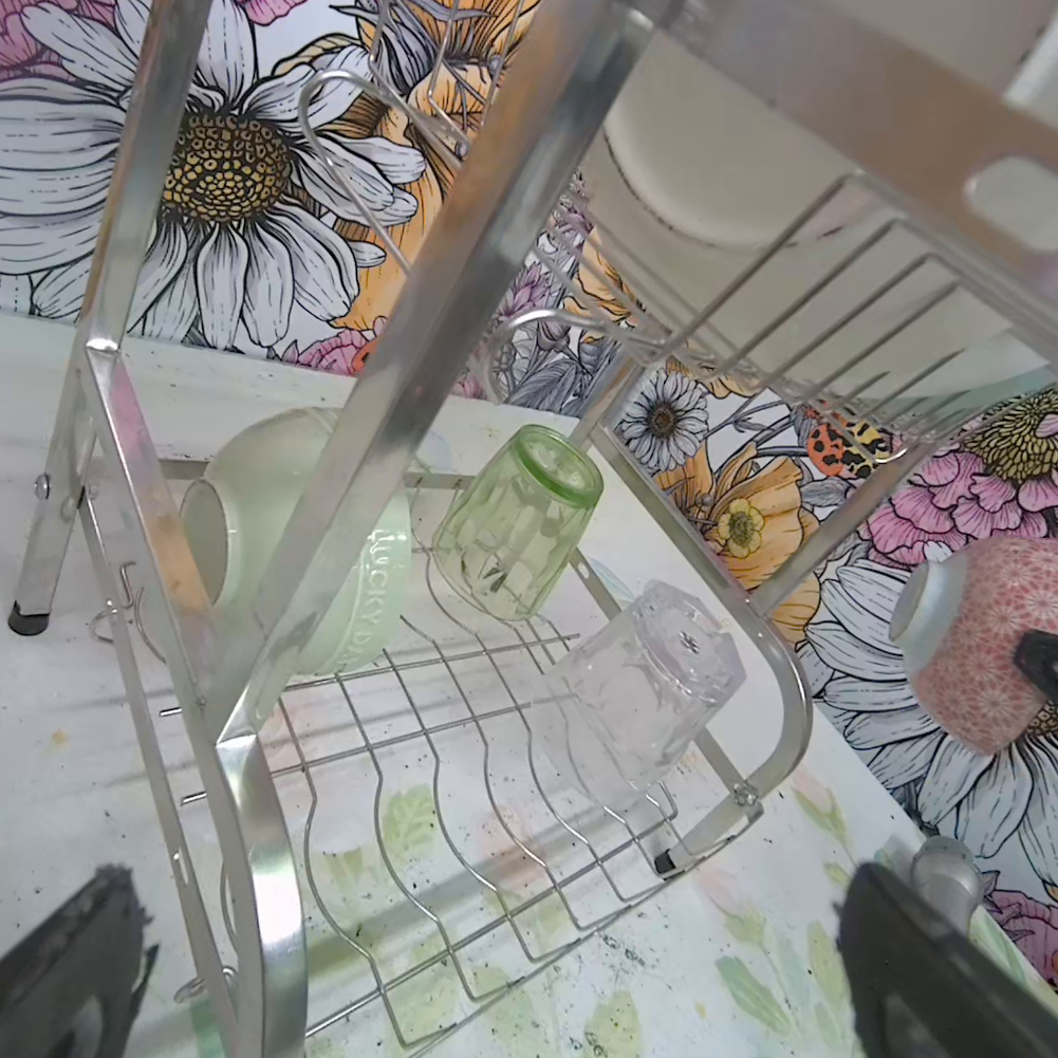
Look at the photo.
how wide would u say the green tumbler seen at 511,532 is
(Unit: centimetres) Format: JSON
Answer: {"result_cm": 7.3}
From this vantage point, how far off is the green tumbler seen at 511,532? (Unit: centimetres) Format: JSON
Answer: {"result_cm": 41.9}
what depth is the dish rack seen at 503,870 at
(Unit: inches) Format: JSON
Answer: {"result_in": 15.0}
